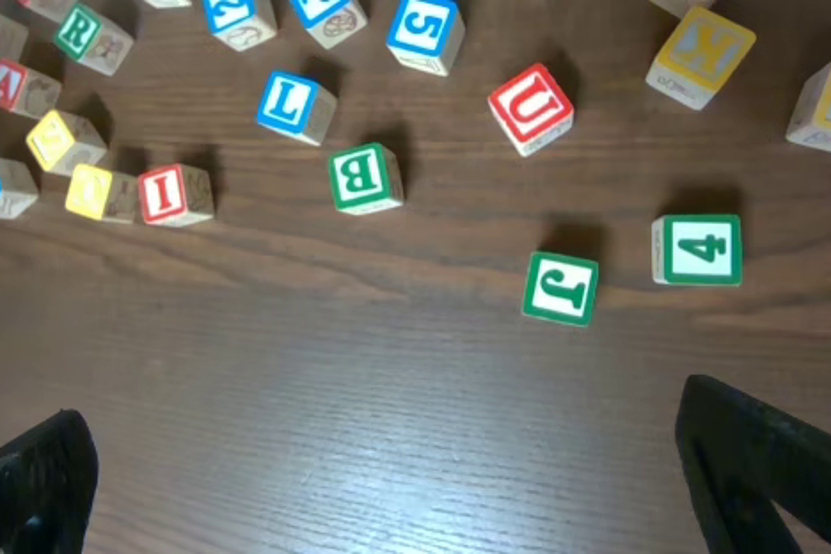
The yellow-topped cube located at 704,50: lateral and vertical shift needed to align the TCP? Answer in a sentence.

The gripper is lined up with the yellow-topped cube located at 704,50 once it moves 14.8cm right and 3.9cm up.

Sideways distance, fingertips to the white blue-L cube located at 297,103? Answer in a sentence.

Laterally, the white blue-L cube located at 297,103 lies away from the gripper tips by 3.8cm left.

how far ahead of the gripper tips is the yellow-topped cube located at 704,50 along its axis
Answer in a sentence.

In the pointing direction, the distance still to close between the jaws and the yellow-topped cube located at 704,50 is 19.1cm.

Project the fingertip-to-white blue-L cube located at 297,103 vector onto the approach axis: how long is it? Answer in a sentence.

In the pointing direction, the distance still to close between the jaws and the white blue-L cube located at 297,103 is 24.0cm.

